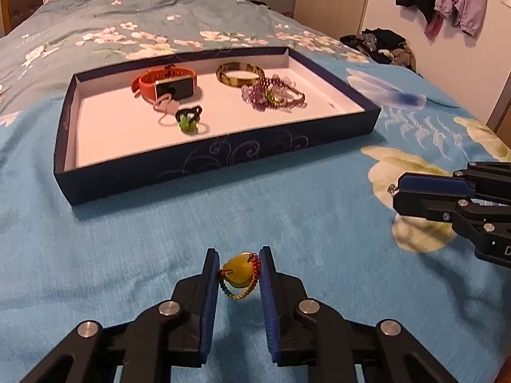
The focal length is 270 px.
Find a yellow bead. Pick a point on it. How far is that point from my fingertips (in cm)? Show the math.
Where the fingertips would meet: pixel (236, 258), depth ~ 13.1 cm
Yellow bead: pixel (237, 271), depth ~ 12.0 cm
Ahead = object depth - fingertip depth = 12.0 - 13.1 = -1.1 cm
Right of the fingertips ~ 0.1 cm
Down from the fingertips ~ 0.4 cm
Distance = sqrt(ahead**2 + right**2 + down**2) = sqrt((-1.1)**2 + 0.1**2 + 0.4**2) = 1.2 cm
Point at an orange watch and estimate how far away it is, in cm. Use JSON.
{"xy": [176, 81], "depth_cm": 25.9}
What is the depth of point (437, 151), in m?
0.26
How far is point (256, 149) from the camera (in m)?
0.21
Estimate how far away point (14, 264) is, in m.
0.13
